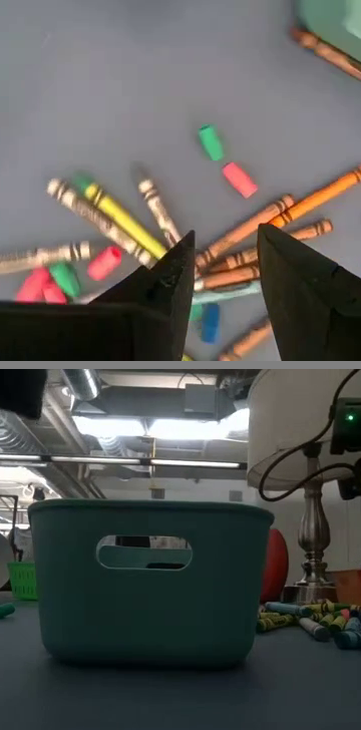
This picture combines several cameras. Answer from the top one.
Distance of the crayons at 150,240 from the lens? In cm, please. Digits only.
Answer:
21.1
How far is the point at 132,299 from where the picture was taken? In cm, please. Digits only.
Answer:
6.0
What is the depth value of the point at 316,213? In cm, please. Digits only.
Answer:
23.2
